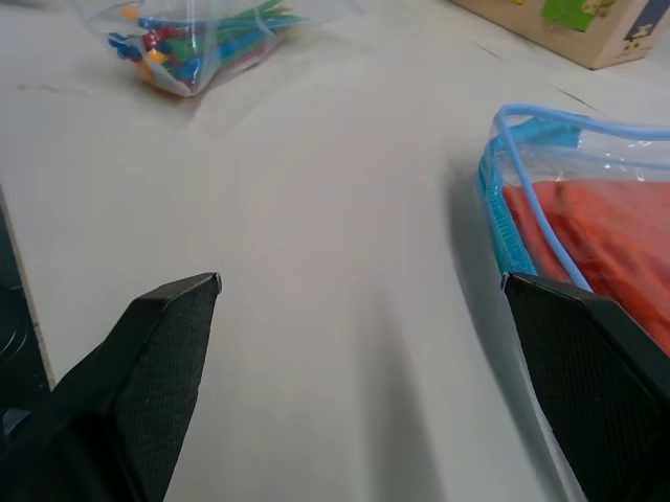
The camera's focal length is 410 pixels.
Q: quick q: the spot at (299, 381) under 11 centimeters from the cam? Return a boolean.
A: False
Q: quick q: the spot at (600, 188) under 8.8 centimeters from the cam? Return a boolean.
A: False
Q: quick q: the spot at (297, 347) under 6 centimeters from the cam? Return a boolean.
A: False
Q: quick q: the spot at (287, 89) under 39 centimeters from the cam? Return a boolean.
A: True
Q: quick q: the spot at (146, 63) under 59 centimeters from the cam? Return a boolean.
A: True
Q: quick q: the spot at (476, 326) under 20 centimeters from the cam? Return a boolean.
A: True
